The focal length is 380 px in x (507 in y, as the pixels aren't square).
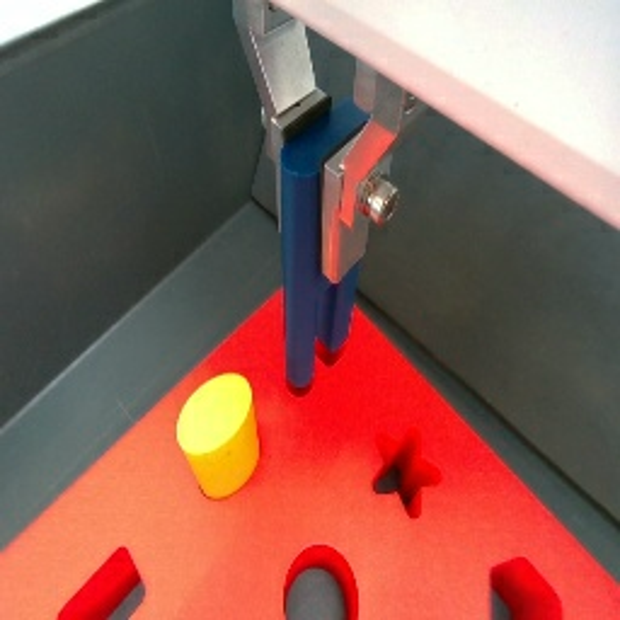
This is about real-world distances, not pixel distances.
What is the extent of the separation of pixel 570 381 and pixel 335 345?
16.4cm

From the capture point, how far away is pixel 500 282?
26.3 centimetres

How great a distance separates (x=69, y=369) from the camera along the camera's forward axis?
0.282 metres

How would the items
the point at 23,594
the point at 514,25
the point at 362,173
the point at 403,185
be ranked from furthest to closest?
the point at 403,185
the point at 23,594
the point at 362,173
the point at 514,25

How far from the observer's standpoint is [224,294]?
0.317 meters

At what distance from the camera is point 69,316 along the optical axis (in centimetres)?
27.2

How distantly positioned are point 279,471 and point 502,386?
6.58 inches

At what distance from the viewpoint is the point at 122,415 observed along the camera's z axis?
26.7 centimetres

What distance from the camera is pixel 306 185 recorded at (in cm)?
11.9

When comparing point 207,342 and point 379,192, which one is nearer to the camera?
point 379,192

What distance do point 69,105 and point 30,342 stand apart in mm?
123

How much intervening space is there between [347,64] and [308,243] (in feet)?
0.725

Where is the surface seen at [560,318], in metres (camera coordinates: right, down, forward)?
(0.169, 0.004, 0.246)

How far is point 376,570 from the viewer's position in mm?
182

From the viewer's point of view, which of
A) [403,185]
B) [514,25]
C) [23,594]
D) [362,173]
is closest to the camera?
[514,25]

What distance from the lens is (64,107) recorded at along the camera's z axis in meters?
0.233

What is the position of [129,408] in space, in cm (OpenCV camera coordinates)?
(-12.4, 5.3, 26.9)

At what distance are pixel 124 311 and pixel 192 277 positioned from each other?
0.189 feet

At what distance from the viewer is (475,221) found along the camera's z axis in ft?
0.881

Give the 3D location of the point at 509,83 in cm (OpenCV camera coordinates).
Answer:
(3.5, -2.9, 6.3)

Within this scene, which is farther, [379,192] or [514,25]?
[379,192]

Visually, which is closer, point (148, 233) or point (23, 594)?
point (23, 594)

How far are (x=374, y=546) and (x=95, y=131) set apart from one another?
0.256 m
